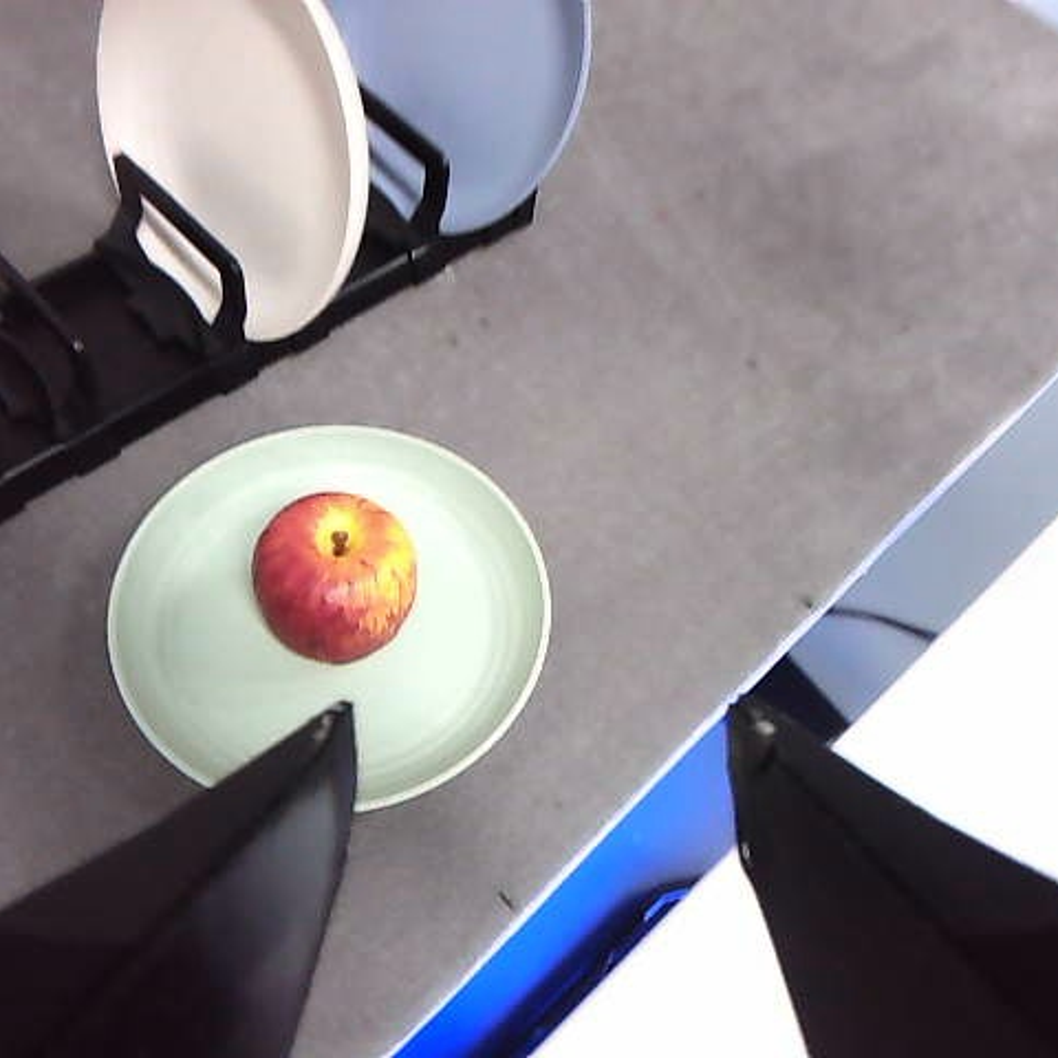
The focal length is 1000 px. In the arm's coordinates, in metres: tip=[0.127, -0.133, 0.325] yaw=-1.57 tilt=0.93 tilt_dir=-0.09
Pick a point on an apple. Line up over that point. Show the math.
Apple: pixel (333, 556)
Spot straight below the gripper: (447, 1024)
Offset right in the image ≈ -0.060 m
Offset up in the image ≈ 0.174 m
Image right, in the arm's axes = (cos(yaw), sin(yaw)) = (cos(-1.57), sin(-1.57)) = (0.001, -1.000)
Image up, in the arm's axes = (-sin(yaw), cos(yaw)) = (1.000, 0.001)
Move = offset right · image right + offset up · image up = -0.060 · (0.001, -1.000) + 0.174 · (1.000, 0.001) = (0.174, 0.060) m
New position = tip + move = (0.127, -0.133) + (0.174, 0.060) = (0.301, -0.073) m
Distance to move = √(0.174² + 0.060²) = 0.184 m
Lined up to begin with (within 0.02 m)? 0.184 ≥ 0.02, so no
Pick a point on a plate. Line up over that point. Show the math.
Plate: pixel (210, 688)
Spot straight below the gripper: (447, 1024)
Offset right in the image ≈ -0.115 m
Offset up in the image ≈ 0.136 m
Image right, in the arm's axes = (cos(yaw), sin(yaw)) = (cos(-1.57), sin(-1.57)) = (0.001, -1.000)
Image up, in the arm's axes = (-sin(yaw), cos(yaw)) = (1.000, 0.001)
Move = offset right · image right + offset up · image up = -0.115 · (0.001, -1.000) + 0.136 · (1.000, 0.001) = (0.136, 0.115) m
New position = tip + move = (0.127, -0.133) + (0.136, 0.115) = (0.263, -0.018) m
Distance to move = √(0.136² + 0.115²) = 0.178 m
Lined up to begin with (within 0.02 m)? 0.178 ≥ 0.02, so no
